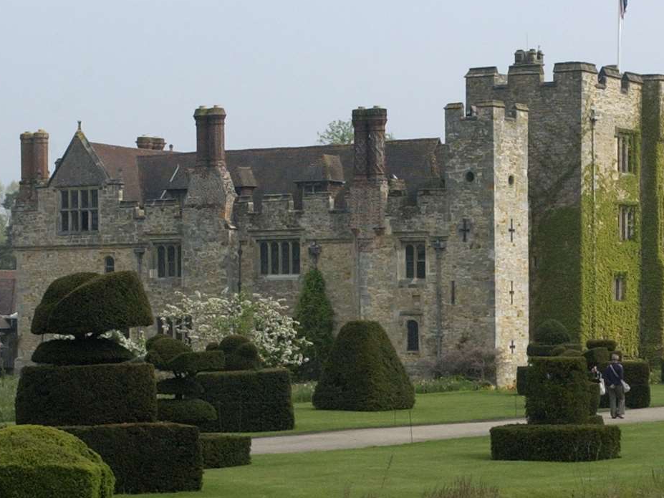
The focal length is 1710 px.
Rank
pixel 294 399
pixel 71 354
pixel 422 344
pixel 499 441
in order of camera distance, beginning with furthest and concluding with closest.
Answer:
1. pixel 422 344
2. pixel 294 399
3. pixel 499 441
4. pixel 71 354

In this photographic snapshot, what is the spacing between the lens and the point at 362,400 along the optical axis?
42.4m

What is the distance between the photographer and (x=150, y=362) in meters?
30.3

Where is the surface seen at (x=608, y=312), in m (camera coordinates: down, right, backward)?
(2.18, 9.57, -59.30)

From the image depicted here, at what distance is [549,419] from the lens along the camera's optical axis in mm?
30584

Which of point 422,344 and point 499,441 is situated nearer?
point 499,441

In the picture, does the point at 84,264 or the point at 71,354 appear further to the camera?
the point at 84,264

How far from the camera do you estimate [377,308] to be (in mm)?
57603

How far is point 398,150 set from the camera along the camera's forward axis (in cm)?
6133

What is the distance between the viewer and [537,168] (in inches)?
2319

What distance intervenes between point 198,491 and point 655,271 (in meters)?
40.4

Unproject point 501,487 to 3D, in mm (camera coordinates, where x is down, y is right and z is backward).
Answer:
(3405, 2414, -24394)

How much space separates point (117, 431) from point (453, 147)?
34452 mm

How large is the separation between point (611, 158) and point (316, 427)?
1008 inches

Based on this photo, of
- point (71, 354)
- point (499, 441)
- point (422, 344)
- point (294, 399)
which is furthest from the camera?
point (422, 344)

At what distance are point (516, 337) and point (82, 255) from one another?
56.9 ft

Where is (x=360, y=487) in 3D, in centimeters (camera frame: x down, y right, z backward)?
(341, 41, -2440)

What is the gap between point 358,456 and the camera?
98.6 ft

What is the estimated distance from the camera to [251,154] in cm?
6380

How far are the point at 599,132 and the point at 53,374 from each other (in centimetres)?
3828

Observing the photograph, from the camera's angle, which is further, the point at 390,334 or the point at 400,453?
the point at 390,334

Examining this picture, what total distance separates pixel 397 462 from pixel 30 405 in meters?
7.40

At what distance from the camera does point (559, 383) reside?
100ft
